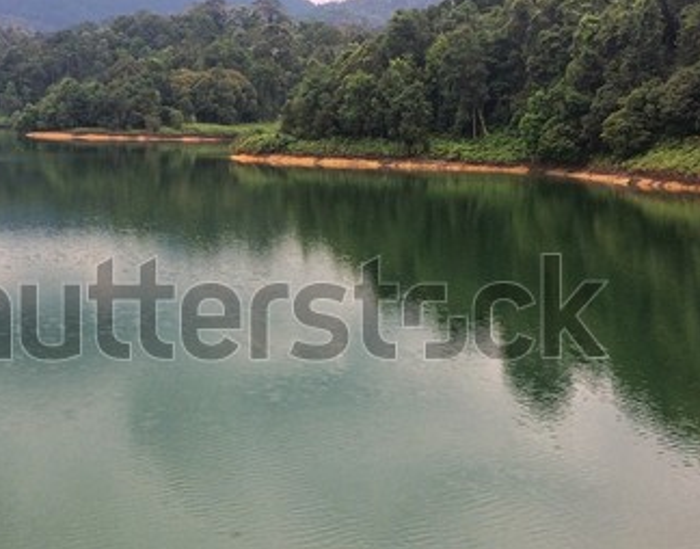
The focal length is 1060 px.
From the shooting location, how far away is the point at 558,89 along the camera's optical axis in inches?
2506

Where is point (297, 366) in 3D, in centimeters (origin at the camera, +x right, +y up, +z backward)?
(-103, -179, -2050)

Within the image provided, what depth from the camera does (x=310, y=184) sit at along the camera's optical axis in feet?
197

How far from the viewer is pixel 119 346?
70.1ft

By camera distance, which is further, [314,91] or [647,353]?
[314,91]

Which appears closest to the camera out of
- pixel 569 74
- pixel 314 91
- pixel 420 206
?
pixel 420 206

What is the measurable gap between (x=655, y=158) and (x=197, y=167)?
95.6 feet

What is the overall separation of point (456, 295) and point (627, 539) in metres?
16.4

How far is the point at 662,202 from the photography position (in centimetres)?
5127

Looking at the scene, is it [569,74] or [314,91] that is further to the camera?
[314,91]

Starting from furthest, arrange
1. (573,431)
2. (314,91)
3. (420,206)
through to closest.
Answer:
(314,91), (420,206), (573,431)

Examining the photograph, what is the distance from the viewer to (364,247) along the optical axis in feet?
122

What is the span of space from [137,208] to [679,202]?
25189 millimetres

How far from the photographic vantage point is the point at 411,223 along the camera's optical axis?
143 ft

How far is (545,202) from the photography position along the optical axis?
5072 centimetres

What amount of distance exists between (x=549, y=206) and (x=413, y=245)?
13.2m

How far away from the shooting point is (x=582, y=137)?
206ft

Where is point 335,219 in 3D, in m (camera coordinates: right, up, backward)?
(-0.62, 2.32, -44.98)

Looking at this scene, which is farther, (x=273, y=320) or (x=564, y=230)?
(x=564, y=230)

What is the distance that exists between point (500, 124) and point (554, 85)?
718cm

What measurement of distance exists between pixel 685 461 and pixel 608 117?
46363mm

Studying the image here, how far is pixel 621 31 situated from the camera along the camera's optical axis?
6217 cm

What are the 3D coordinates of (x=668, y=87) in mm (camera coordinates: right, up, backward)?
(16439, 9652, -57433)
